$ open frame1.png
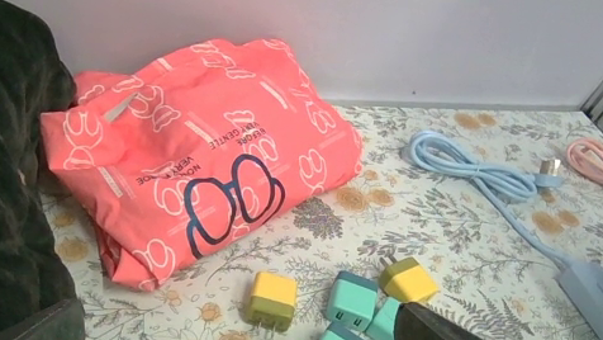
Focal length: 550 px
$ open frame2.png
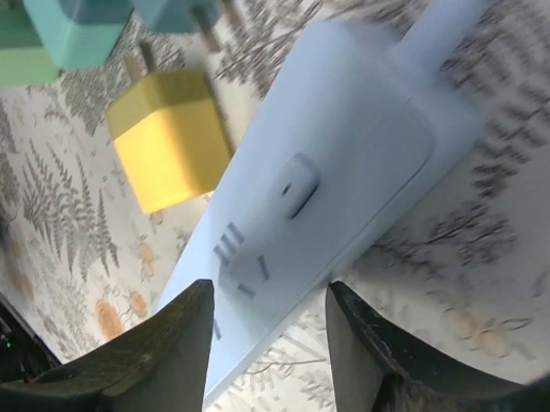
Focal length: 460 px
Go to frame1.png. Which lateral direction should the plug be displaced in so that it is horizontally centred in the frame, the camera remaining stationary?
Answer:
Left.
